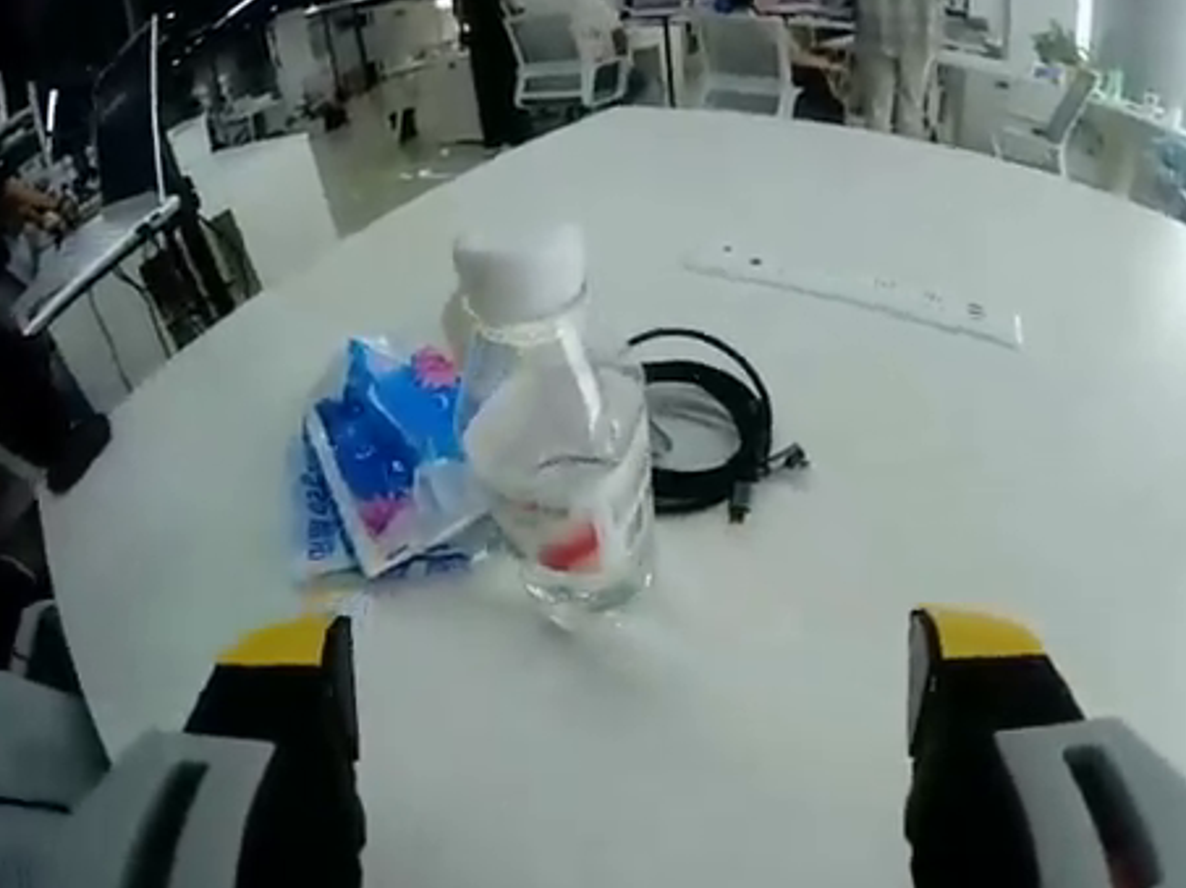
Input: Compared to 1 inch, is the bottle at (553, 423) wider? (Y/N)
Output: Y.
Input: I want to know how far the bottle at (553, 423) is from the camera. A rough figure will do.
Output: 15 centimeters.
